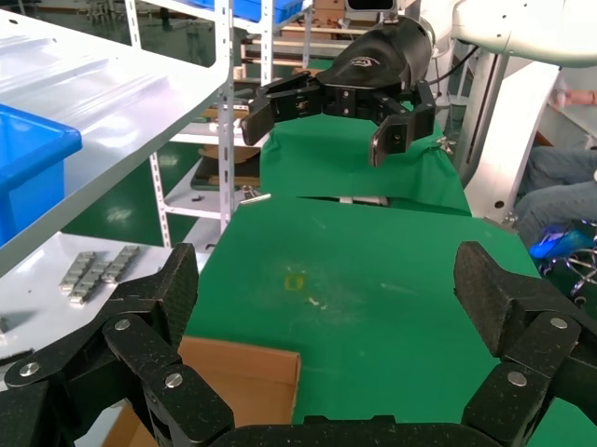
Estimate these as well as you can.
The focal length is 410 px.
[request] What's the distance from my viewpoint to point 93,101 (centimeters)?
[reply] 58.1
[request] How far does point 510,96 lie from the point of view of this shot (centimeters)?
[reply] 179.1
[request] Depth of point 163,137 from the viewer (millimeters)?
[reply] 526
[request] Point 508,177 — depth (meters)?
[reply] 1.969
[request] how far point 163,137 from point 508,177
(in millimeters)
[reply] 1877
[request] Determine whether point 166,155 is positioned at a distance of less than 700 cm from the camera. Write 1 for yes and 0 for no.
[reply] 1
